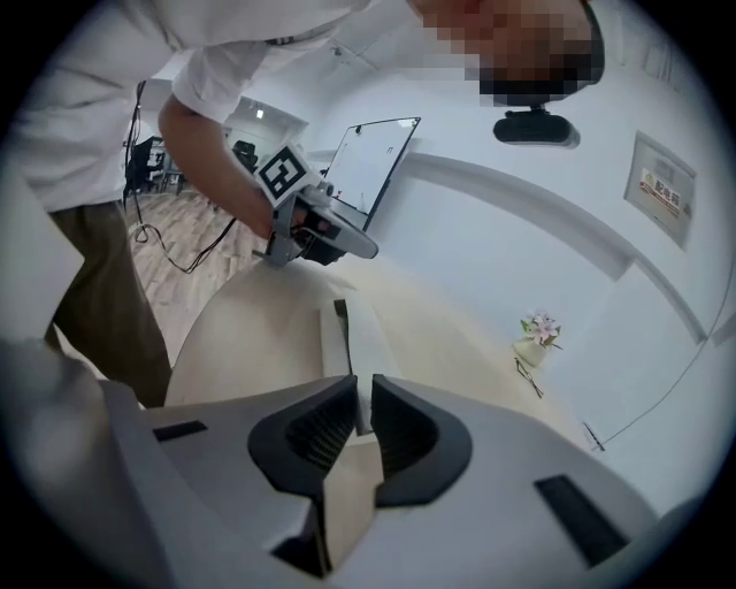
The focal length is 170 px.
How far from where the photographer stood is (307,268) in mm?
300

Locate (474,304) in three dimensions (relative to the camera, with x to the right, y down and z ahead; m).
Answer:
(0.712, 0.105, 1.063)

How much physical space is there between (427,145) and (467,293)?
1.246m

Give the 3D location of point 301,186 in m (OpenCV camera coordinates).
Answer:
(-0.088, -0.134, 0.201)

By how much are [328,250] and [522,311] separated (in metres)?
1.158

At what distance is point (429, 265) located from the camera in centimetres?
132.9

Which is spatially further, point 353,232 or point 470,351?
point 470,351

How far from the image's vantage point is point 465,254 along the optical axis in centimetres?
112.3

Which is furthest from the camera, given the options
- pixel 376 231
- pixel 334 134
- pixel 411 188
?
pixel 334 134

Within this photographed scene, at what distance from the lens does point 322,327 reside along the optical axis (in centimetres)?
18.9

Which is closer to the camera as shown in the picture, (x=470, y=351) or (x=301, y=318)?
(x=301, y=318)

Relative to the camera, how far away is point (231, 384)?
95mm

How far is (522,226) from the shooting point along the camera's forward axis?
839mm

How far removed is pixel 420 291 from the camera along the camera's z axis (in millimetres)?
534

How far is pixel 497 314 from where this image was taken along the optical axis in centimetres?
95.0

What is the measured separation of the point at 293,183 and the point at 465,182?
1.411 metres

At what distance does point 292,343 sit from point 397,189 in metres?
1.814
